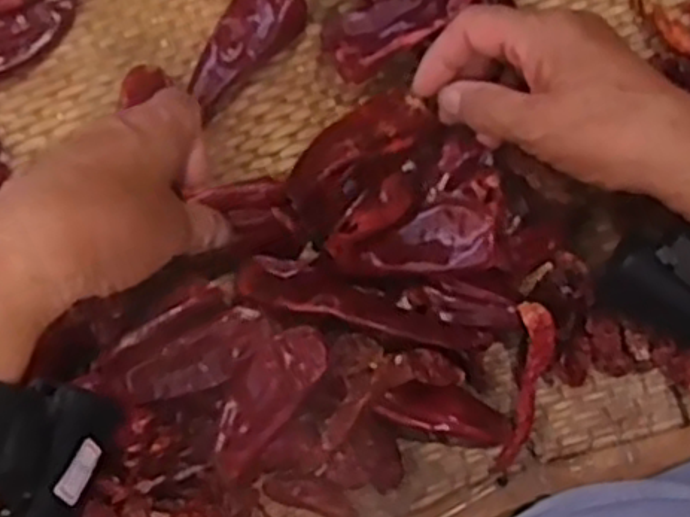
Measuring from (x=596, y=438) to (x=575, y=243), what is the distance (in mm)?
103

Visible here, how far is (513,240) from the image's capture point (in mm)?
420

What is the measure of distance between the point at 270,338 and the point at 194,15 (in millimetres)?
195

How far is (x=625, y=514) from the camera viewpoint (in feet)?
1.057

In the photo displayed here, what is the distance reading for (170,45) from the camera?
0.493 m

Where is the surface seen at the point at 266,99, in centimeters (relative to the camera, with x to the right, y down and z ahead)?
(-3.9, -8.0, 48.3)

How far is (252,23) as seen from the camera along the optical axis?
18.30 inches

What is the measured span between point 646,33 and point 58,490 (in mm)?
352

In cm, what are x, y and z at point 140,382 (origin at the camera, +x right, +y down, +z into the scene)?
(-8.5, 5.3, 39.1)

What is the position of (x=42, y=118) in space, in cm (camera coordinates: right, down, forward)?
(-15.1, -6.9, 48.9)

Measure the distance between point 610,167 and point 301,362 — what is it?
153mm

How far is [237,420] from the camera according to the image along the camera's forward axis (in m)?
0.387

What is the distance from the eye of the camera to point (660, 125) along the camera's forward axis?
1.208ft

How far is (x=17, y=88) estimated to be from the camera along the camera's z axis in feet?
1.620

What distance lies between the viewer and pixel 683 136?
365mm

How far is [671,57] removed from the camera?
0.456 m

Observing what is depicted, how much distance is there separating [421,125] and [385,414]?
0.147 m

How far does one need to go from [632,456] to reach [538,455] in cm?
4.2
